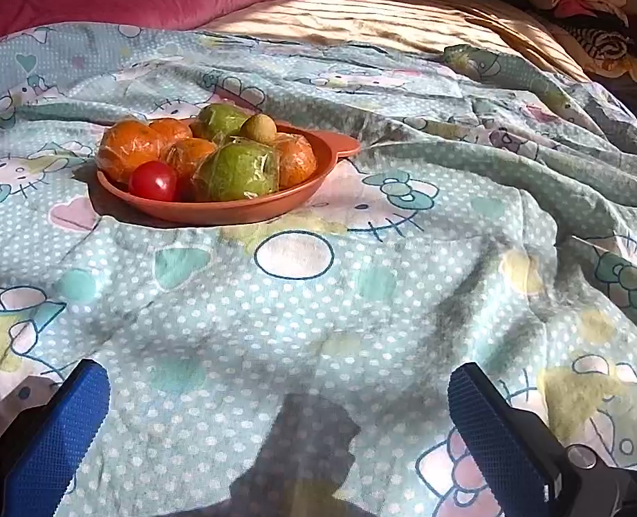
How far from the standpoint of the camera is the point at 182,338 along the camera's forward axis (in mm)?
172

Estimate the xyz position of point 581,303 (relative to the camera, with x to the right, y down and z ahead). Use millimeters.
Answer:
(134, 23, 184)

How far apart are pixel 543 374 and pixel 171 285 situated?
172 millimetres

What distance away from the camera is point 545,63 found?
1.817 ft

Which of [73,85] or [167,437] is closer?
[167,437]

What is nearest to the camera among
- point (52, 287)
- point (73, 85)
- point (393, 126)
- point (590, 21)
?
point (52, 287)

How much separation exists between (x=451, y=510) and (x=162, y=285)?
0.159 m

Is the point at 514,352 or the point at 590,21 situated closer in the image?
the point at 514,352

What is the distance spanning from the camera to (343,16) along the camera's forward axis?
74.0cm

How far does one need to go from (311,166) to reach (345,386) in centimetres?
13.5

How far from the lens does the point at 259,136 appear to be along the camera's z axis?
0.251 metres

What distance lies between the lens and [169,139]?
0.837 ft

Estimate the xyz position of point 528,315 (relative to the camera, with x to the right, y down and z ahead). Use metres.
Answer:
(0.101, 0.027, 0.184)

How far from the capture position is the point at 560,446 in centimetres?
7.2

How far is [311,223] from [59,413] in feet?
0.519

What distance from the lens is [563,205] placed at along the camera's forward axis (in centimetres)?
23.0

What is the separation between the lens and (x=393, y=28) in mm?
677

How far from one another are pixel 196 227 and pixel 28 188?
0.137 m

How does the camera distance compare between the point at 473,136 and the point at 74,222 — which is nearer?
the point at 74,222

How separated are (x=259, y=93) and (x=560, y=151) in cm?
24.5

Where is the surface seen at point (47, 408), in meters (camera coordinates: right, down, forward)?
(-0.061, 0.035, 0.078)

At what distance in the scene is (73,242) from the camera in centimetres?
21.1

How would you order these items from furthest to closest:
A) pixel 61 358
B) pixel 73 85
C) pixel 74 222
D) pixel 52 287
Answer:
pixel 73 85
pixel 74 222
pixel 52 287
pixel 61 358
